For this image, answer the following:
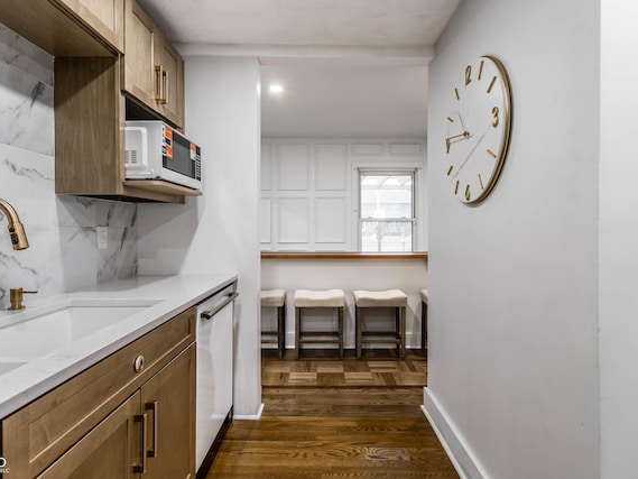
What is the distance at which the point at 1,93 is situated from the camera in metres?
1.46

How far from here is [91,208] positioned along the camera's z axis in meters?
2.00

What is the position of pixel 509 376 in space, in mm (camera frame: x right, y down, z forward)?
(685, 491, 1393)

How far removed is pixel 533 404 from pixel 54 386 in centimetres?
130

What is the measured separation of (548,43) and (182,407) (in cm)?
173

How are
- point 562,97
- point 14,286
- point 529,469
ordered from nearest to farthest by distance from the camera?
point 562,97, point 529,469, point 14,286

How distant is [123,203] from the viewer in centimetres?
233

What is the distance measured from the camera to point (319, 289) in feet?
12.1

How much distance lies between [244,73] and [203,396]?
1.83 m

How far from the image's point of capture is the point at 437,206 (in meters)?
2.25

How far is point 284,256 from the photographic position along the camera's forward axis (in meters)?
3.63

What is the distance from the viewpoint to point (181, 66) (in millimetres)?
2367

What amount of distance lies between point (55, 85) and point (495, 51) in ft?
5.99

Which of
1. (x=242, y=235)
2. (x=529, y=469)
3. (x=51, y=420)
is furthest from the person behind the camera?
(x=242, y=235)

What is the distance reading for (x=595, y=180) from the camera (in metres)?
0.92

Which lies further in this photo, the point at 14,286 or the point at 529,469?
the point at 14,286

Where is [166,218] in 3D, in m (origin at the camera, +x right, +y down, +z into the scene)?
(-0.94, -0.13, 2.47)

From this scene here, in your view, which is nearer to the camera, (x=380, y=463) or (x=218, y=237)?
(x=380, y=463)

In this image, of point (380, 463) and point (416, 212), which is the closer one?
point (380, 463)

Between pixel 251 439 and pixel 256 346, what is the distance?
0.52m

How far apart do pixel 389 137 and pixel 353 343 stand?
2652 millimetres

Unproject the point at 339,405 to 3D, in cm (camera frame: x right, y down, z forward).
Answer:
(13, 109, 258)

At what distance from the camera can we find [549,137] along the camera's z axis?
1.11 metres
